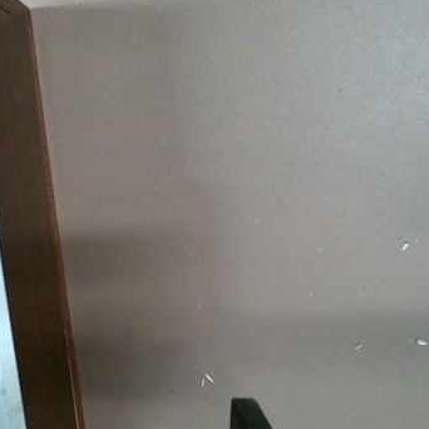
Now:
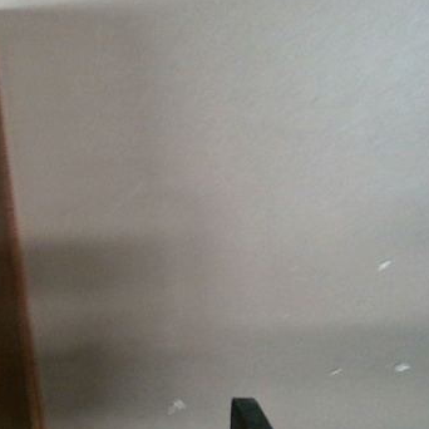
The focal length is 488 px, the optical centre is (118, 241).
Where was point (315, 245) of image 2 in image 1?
[340, 229]
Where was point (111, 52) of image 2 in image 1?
[144, 47]
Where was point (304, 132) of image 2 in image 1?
[330, 121]
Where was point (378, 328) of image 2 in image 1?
[400, 307]
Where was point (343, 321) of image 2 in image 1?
[367, 301]
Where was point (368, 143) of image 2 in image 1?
[391, 131]
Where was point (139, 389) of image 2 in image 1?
[171, 368]
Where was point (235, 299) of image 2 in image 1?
[263, 281]
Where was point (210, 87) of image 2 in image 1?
[239, 79]
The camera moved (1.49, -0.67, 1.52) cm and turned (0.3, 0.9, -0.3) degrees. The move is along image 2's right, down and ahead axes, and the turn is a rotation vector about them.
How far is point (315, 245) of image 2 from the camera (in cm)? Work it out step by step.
Match in image 1: (340, 229)
Lens distortion: small
With the camera's turn undone = (340, 229) rotated by (-0.3, -0.9, 0.3) degrees = (331, 233)
Parallax in x = 331 - 315 = 16 px
Pixels from centre = 331 - 118 = 213 px
Depth = (focal length · move right - pixels from centre · move ahead) / parallax = (488 · 1.49 - 213 · 1.52) / 16 = (727.12 - 323.76) / 16 = 403.36 / 16 = 25.2 cm
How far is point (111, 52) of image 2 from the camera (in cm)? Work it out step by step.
Match in image 1: (144, 47)
Lens distortion: small
With the camera's turn undone = (144, 47) rotated by (-0.3, -0.9, 0.3) degrees = (137, 50)
Parallax in x = 137 - 111 = 26 px
Pixels from centre = 137 - 118 = 19 px
Depth = (focal length · move right - pixels from centre · move ahead) / parallax = (488 · 1.49 - 19 · 1.52) / 26 = (727.12 - 28.88) / 26 = 698.24 / 26 = 26.9 cm
